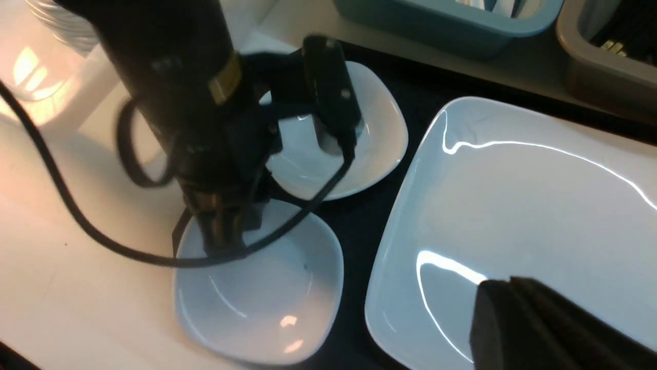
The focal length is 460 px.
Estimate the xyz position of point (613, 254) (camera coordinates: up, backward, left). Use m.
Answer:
(-0.048, -0.367, -0.216)

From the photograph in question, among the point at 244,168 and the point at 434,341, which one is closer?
the point at 244,168

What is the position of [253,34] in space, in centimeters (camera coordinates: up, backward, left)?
(16.4, -48.4, 8.8)

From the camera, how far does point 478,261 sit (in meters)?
0.379

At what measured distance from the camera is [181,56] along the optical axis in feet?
0.731

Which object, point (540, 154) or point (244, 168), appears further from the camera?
point (540, 154)

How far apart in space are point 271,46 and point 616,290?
1.241 ft

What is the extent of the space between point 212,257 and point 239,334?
0.331ft

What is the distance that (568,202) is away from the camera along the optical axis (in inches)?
15.18

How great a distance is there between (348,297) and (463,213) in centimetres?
12.0

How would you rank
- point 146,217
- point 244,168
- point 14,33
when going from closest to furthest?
1. point 244,168
2. point 146,217
3. point 14,33

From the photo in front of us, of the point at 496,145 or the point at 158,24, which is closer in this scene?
the point at 158,24

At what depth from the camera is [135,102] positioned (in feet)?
0.815

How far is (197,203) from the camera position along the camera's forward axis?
0.289 meters

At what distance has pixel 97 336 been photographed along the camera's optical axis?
394mm

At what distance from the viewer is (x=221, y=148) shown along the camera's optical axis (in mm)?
264

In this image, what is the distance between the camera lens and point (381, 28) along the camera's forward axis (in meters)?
0.451

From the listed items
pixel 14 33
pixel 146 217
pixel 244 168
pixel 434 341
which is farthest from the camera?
pixel 14 33

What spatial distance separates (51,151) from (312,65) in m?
0.325

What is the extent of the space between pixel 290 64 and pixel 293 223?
0.526 feet

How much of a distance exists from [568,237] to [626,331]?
79 millimetres

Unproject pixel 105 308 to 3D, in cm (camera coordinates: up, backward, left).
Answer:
(-9.8, -40.2, 20.0)

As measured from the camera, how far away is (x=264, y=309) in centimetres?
38.9
